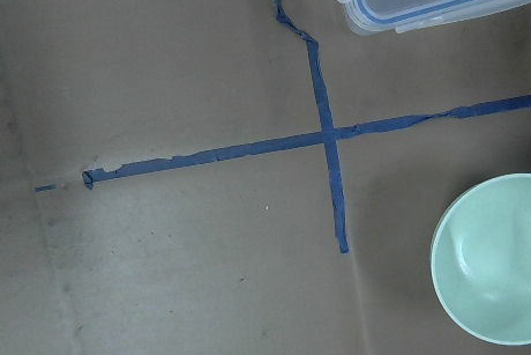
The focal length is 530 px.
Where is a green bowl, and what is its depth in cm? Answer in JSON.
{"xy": [518, 245], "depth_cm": 45.9}
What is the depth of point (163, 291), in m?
0.46
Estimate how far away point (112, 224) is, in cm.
45.2
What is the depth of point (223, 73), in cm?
43.8
